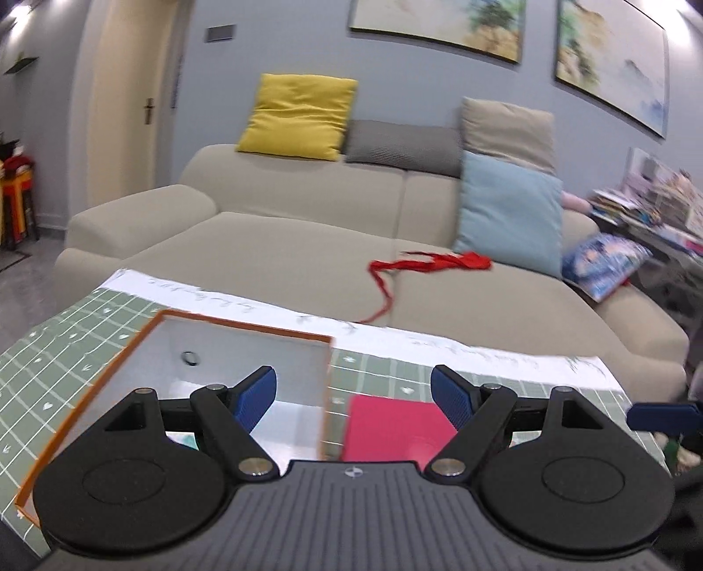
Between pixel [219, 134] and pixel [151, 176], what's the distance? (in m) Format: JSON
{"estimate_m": 1.658}
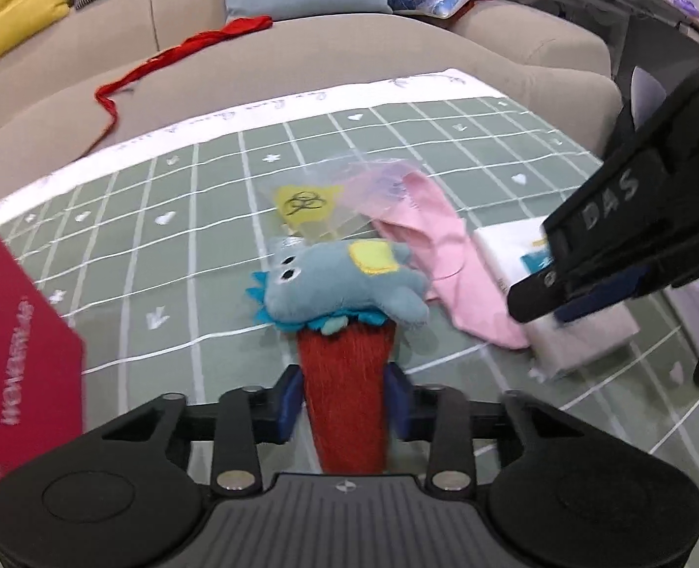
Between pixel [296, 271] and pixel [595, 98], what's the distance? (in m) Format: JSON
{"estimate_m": 0.776}
